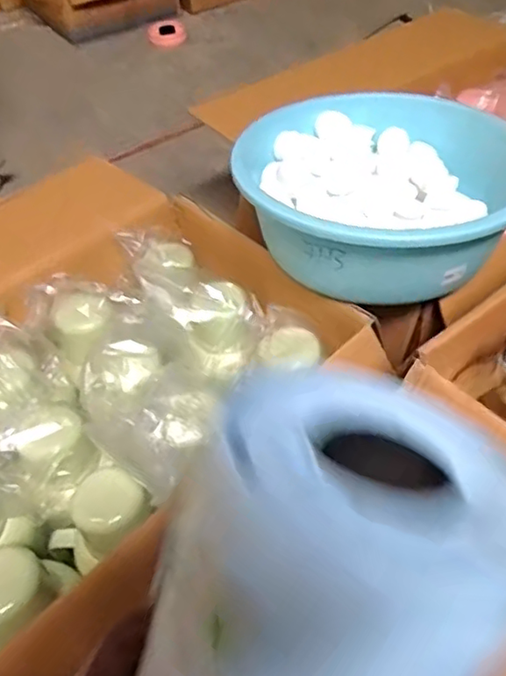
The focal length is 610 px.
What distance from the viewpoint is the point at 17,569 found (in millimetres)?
597

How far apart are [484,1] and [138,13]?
1.29 metres

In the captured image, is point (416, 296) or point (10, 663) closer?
point (10, 663)

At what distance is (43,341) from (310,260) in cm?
38.1

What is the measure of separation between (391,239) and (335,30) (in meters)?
1.91

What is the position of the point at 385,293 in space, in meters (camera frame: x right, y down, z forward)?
(0.151, -0.050, 0.690)

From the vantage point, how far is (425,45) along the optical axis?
3.909 ft

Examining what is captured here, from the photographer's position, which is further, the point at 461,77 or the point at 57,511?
the point at 461,77

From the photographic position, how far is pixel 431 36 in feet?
3.99

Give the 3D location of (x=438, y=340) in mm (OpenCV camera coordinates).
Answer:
(144, 2, 469)

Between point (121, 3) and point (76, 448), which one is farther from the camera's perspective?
point (121, 3)

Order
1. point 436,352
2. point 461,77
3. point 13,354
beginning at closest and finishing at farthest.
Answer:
1. point 436,352
2. point 13,354
3. point 461,77

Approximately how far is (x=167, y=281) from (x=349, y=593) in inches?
26.37

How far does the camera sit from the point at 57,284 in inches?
33.53

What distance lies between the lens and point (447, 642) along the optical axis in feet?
0.68

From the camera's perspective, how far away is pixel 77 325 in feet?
2.67

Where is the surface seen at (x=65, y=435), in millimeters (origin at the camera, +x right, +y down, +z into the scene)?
(-216, 112, 706)

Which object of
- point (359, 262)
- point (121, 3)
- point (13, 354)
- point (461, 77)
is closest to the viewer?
point (359, 262)

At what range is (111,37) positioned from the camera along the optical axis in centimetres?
216.3

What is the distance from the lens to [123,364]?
74.5cm

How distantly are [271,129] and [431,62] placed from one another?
0.50 metres

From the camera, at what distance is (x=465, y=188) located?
2.714 ft
